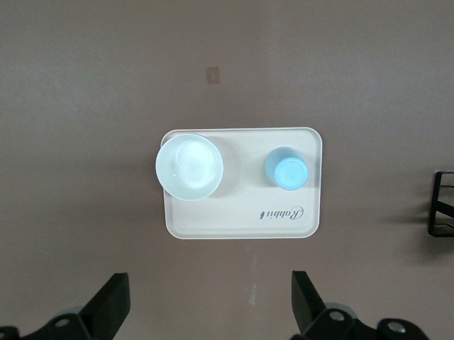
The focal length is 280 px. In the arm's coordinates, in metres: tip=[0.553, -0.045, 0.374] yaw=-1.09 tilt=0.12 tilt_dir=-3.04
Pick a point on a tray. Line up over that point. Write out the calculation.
Tray: at (248, 208)
Going straight down, the gripper lands at: (232, 166)
Offset right in the image ≈ 0.031 m
Offset up in the image ≈ -0.086 m
Image right, in the arm's axes = (cos(yaw), sin(yaw)) = (cos(-1.09), sin(-1.09)) = (0.462, -0.887)
Image up, in the arm's axes = (-sin(yaw), cos(yaw)) = (0.887, 0.462)
Move = offset right × image right + offset up × image up = 0.031 × (0.462, -0.887) + (-0.086) × (0.887, 0.462) = (-0.062, -0.067) m
Target = tip + move = (0.553, -0.045) + (-0.062, -0.067) = (0.491, -0.112) m
Length of the move = √((-0.062)² + (-0.067)²) = 0.091 m
Already lined up (within 0.02 m)? 0.091 ≥ 0.02, so no
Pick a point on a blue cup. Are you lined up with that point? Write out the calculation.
Blue cup: at (286, 168)
Going straight down, the gripper lands at: (232, 166)
Offset right in the image ≈ 0.091 m
Offset up in the image ≈ 0.010 m
Image right, in the arm's axes = (cos(yaw), sin(yaw)) = (cos(-1.09), sin(-1.09)) = (0.462, -0.887)
Image up, in the arm's axes = (-sin(yaw), cos(yaw)) = (0.887, 0.462)
Move = offset right × image right + offset up × image up = 0.091 × (0.462, -0.887) + 0.010 × (0.887, 0.462) = (0.051, -0.076) m
Target = tip + move = (0.553, -0.045) + (0.051, -0.076) = (0.604, -0.121) m
Length of the move = √(0.051² + (-0.076)²) = 0.092 m
Lined up (within 0.02 m)? 0.092 ≥ 0.02, so no
